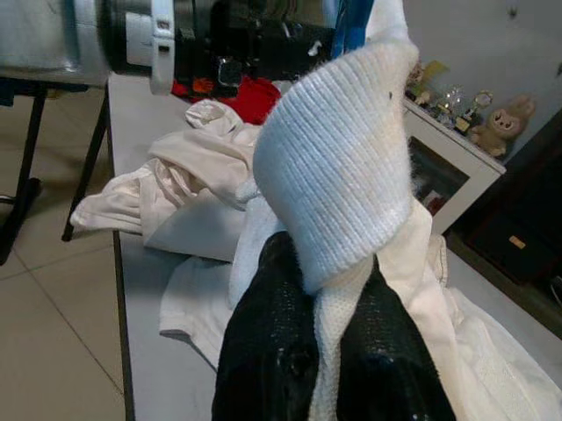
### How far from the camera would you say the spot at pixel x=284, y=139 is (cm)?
That's 6.0 cm.

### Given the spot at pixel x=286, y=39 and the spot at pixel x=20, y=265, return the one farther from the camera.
The spot at pixel x=20, y=265 is more distant.

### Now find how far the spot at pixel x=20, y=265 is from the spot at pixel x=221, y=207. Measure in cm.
roughly 96.9 cm

